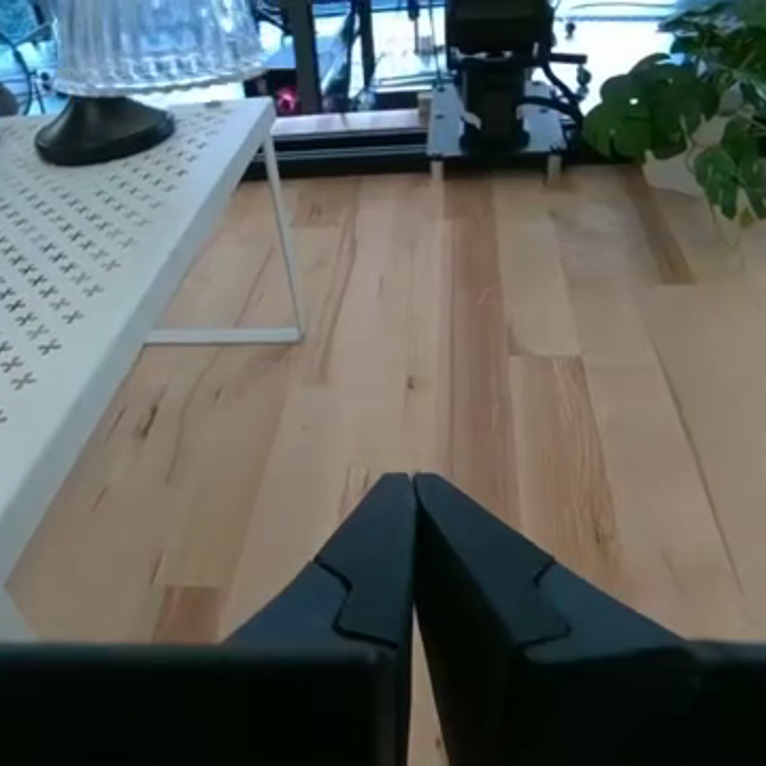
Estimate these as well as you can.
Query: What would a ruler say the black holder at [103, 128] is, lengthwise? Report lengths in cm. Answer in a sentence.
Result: The true length of the black holder at [103, 128], not its pixel size, is 6.5 cm.
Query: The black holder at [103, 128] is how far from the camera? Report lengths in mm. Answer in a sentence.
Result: The camera sees the black holder at [103, 128] at a depth of 329 mm.
